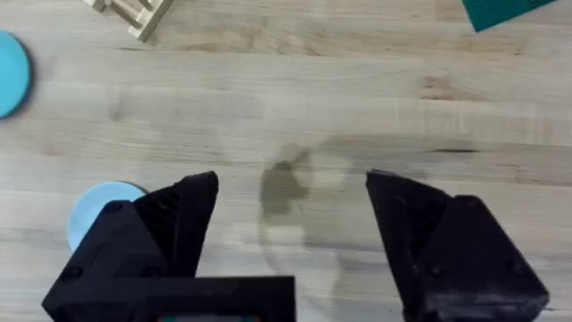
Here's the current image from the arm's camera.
> Are the camera and point 34,28 more than 20 centimetres apart? Return a boolean.
True
> Is the gap between the camera and point 340,113 smaller than 60 centimetres? Return a boolean.
True
> Distance of point 259,237 from the lens? Answer in centimeters.
Roughly 38.6 centimetres.
> How far is point 259,237 located from point 104,187? Answer in centimeters.
Roughly 19.6 centimetres.
